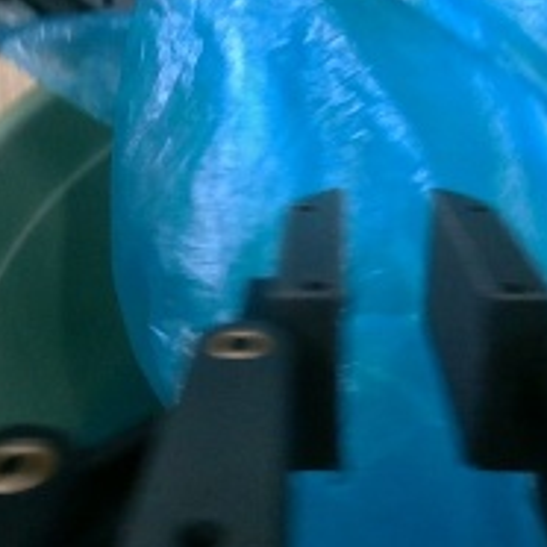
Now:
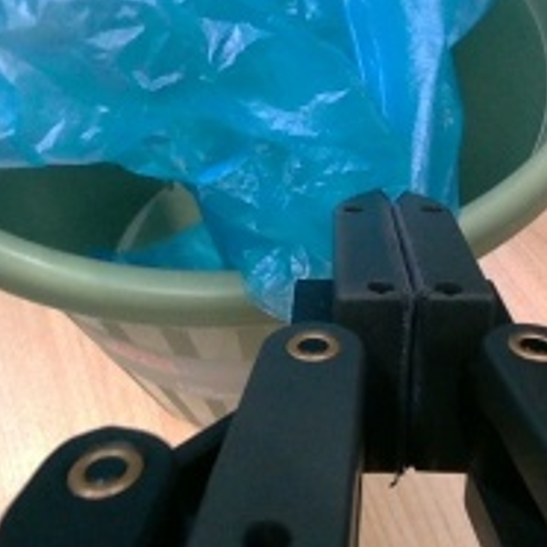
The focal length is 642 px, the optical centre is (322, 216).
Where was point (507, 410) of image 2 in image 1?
on the gripper
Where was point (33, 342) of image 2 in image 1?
hidden
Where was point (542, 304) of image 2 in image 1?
out of view
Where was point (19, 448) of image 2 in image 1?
out of view
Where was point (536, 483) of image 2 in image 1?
on the gripper
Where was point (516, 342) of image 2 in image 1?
on the gripper
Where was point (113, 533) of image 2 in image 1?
on the gripper
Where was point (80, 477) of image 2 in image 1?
on the gripper
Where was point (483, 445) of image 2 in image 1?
on the gripper
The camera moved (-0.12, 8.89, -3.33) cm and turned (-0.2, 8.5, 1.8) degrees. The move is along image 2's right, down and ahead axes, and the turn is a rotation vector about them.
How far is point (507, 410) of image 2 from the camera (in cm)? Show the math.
Same point in image 1: it moves with the camera, so can't triangulate
Estimated depth ≈ 6.5 cm
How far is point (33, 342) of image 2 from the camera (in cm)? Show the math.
Same point in image 1: hidden, so can't triangulate
Estimated depth ≈ 32.0 cm
